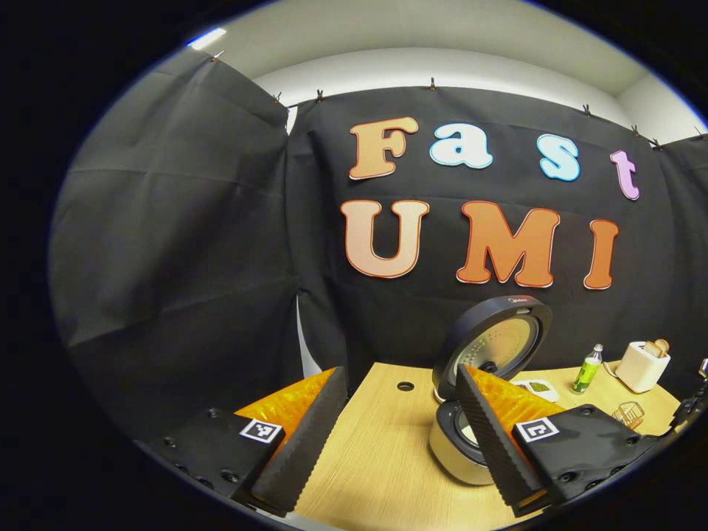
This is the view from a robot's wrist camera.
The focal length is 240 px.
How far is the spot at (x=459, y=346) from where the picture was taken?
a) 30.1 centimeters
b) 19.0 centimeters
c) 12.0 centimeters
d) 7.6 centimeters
a
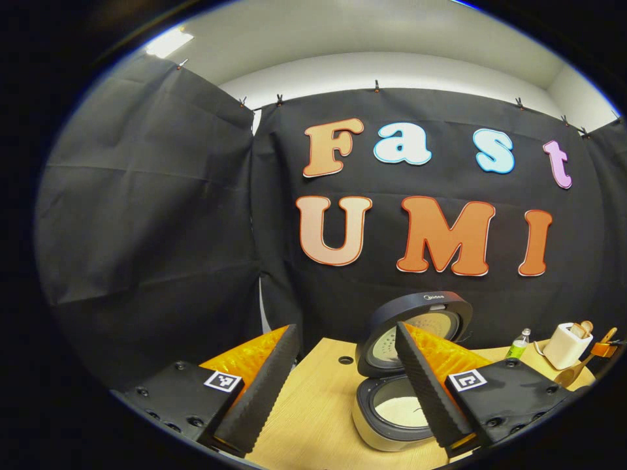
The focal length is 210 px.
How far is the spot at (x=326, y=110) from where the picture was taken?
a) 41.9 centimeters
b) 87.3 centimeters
b
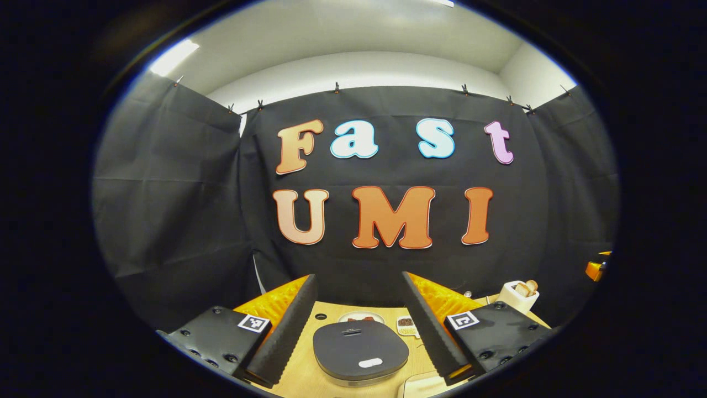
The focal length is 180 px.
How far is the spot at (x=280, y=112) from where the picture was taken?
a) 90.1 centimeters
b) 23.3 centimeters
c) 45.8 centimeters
a
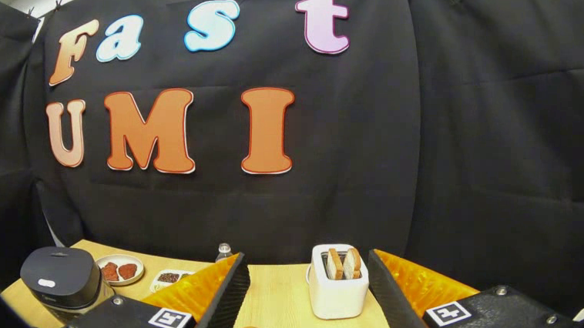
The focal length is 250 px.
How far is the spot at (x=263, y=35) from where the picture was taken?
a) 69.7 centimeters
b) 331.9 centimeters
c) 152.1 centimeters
a
